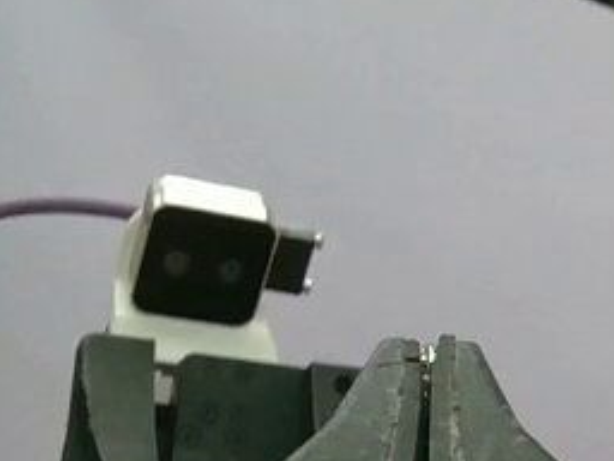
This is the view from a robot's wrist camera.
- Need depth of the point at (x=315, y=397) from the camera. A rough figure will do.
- 32 cm
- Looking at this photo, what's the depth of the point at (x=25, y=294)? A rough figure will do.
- 76 cm
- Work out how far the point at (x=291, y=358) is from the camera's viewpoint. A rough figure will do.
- 78 cm
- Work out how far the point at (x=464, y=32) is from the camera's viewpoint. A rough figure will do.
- 84 cm
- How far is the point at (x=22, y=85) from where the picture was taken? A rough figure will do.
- 77 cm
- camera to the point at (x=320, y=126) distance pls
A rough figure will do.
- 81 cm
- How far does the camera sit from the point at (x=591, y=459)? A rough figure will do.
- 82 cm
